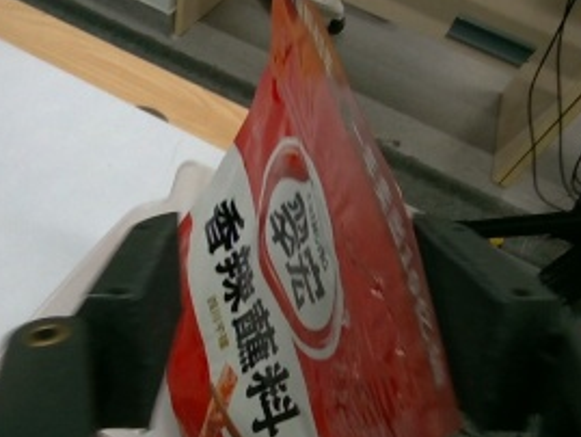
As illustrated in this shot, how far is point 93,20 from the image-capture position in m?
1.50

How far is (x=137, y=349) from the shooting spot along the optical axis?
7.1 cm

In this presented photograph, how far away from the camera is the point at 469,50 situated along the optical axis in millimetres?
1291

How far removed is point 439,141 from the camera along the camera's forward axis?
5.141 ft

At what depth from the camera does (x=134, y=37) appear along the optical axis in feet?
4.89

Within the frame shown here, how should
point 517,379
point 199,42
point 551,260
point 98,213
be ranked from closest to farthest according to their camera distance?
point 517,379
point 98,213
point 551,260
point 199,42

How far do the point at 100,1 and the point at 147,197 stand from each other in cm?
148.0

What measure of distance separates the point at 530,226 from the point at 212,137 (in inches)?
39.52

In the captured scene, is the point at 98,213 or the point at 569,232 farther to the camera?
the point at 569,232

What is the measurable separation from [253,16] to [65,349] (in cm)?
186.3

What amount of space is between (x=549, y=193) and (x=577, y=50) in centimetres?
43.9

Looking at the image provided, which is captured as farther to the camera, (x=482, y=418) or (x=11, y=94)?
(x=11, y=94)

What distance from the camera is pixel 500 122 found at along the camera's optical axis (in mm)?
1707

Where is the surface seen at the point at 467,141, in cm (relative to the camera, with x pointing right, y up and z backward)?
(58.5, 25.5, -160.8)

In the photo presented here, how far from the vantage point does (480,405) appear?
0.247 ft

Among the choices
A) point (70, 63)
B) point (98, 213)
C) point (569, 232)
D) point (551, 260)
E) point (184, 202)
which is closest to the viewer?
point (184, 202)

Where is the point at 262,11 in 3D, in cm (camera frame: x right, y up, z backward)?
(-11.0, 79.1, -178.9)

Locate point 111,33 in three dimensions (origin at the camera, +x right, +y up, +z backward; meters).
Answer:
(-0.582, 0.599, -1.474)

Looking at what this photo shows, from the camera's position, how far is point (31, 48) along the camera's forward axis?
0.45 metres

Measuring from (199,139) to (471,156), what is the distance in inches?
52.74

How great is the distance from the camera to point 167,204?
0.930ft

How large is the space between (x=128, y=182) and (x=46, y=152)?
0.07 meters

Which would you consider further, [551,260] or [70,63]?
[551,260]
